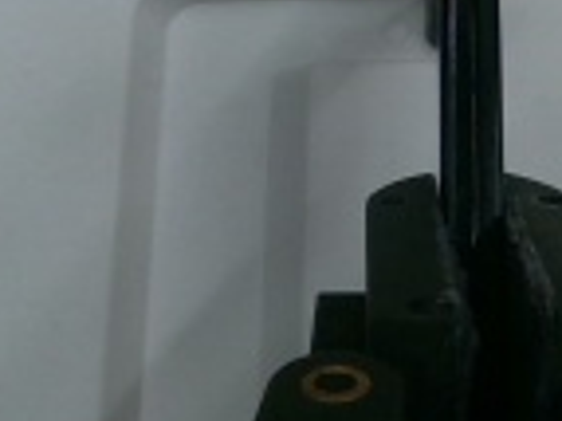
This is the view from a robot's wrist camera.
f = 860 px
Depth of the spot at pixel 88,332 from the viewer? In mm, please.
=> The depth is 151 mm.
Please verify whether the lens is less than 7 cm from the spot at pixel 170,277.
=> no
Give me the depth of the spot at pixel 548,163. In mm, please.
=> 140 mm from the camera.
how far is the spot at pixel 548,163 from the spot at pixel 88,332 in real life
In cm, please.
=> Looks like 8 cm.
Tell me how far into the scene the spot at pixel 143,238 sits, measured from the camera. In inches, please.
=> It's roughly 6 in from the lens.
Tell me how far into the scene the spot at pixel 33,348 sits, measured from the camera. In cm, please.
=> I'd say 15 cm.
